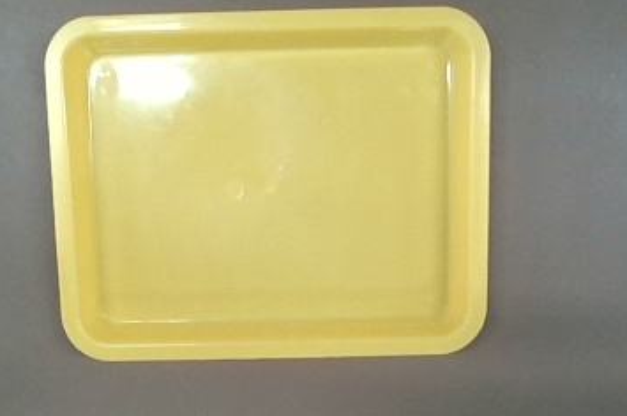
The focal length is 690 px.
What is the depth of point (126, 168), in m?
0.548
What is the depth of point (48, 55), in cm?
51.3
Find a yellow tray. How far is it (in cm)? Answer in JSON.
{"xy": [269, 173], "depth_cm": 54.7}
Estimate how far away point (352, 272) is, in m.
0.557
